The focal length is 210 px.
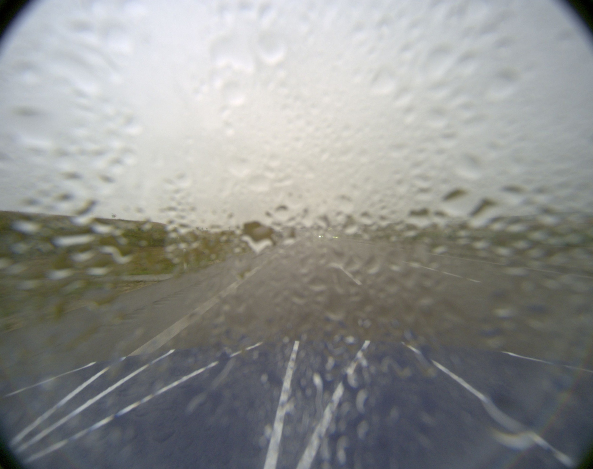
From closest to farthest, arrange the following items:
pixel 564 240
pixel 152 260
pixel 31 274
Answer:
pixel 564 240 < pixel 31 274 < pixel 152 260

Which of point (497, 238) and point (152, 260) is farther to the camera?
point (152, 260)

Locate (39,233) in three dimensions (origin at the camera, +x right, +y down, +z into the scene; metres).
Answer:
(-24.86, -0.38, 20.05)

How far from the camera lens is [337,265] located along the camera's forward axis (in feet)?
35.4

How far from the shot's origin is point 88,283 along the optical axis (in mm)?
8063

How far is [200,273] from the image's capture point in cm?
951

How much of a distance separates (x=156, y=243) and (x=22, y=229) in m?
11.6

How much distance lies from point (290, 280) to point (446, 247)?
13124 mm

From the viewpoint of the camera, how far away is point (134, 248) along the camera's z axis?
2587 cm

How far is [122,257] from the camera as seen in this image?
1671cm

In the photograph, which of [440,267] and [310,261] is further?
[310,261]

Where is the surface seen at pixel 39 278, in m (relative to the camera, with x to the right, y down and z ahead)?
(-11.77, 1.90, 9.47)

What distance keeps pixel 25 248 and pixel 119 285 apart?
19403mm

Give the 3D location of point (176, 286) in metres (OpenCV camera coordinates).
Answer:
(-4.20, 1.71, 7.24)

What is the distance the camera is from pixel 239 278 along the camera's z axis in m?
8.34

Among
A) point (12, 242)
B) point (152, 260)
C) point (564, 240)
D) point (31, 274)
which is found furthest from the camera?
point (12, 242)

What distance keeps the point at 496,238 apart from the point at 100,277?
1989 centimetres

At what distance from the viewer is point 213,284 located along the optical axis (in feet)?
24.2

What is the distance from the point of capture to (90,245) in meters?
22.3

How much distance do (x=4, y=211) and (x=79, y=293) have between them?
3313 inches

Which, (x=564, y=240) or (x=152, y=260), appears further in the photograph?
(x=152, y=260)

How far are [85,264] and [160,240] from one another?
18272mm

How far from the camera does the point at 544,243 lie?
30.1 feet
